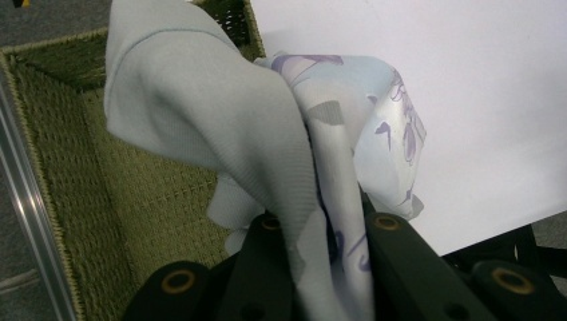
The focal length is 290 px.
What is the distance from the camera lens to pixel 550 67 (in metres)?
0.452

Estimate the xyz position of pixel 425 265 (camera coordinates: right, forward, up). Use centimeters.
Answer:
(2.9, 6.0, -2.2)

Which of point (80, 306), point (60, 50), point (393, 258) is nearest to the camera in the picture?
point (393, 258)

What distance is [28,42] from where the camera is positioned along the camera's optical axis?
1018 mm

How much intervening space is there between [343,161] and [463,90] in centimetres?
46.7

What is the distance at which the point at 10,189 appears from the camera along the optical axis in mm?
1009

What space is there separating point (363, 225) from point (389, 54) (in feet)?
1.402

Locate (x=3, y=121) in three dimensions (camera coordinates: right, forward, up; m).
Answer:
(-0.985, 1.013, 0.140)

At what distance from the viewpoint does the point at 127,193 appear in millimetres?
401

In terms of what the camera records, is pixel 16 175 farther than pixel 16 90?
Yes

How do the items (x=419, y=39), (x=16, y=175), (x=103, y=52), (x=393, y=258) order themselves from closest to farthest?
(x=393, y=258)
(x=103, y=52)
(x=419, y=39)
(x=16, y=175)

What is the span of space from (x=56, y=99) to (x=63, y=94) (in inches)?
0.80

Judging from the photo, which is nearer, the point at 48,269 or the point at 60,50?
the point at 60,50

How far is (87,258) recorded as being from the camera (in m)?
0.316

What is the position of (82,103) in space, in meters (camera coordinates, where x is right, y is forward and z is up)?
(-0.279, 0.398, 0.079)

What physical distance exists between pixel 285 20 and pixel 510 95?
1.197ft

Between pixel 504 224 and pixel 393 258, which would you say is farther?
pixel 504 224

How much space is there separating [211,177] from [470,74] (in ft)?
1.375

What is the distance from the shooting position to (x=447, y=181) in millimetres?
439

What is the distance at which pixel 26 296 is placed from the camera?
3.334ft

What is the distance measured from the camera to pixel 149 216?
0.403m

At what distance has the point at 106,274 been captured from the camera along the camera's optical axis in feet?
1.118

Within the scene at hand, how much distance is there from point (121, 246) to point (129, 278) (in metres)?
0.044
